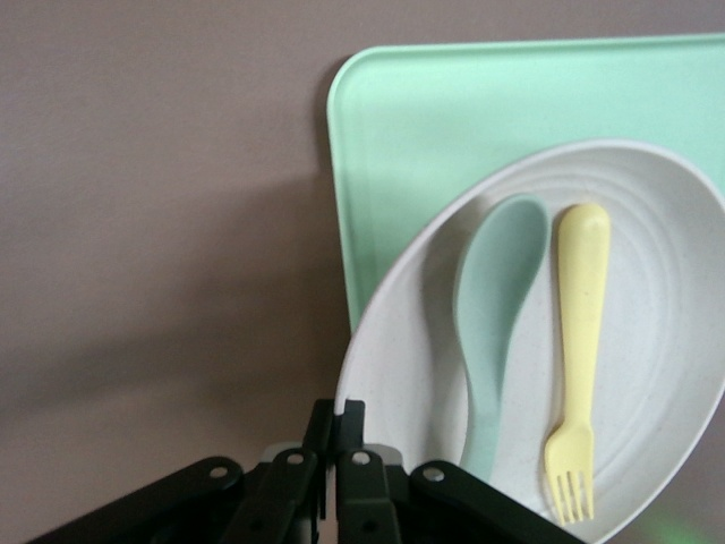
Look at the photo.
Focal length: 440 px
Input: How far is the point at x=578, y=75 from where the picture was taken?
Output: Roughly 305 millimetres from the viewpoint.
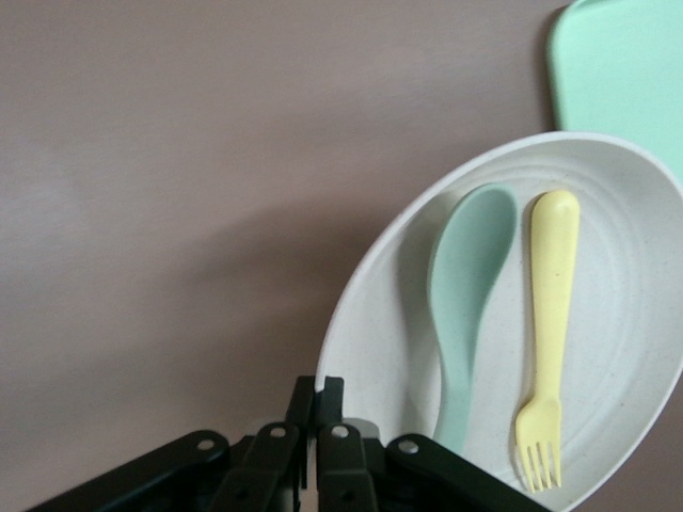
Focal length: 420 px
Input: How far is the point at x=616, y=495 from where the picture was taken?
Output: Roughly 431 millimetres from the viewpoint.
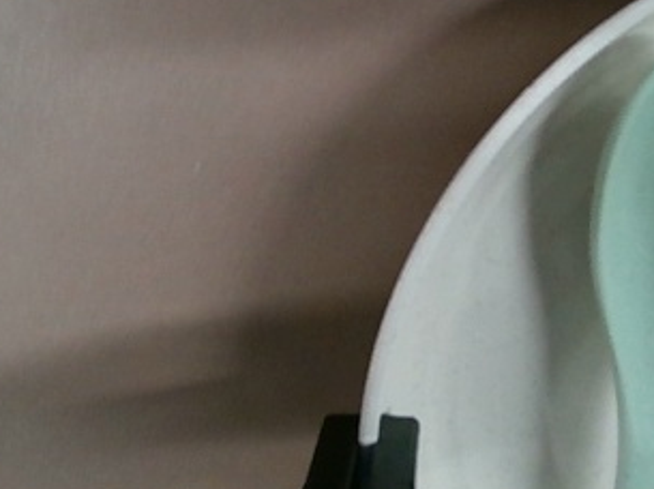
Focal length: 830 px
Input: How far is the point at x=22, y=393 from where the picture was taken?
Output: Roughly 178 millimetres from the viewpoint.
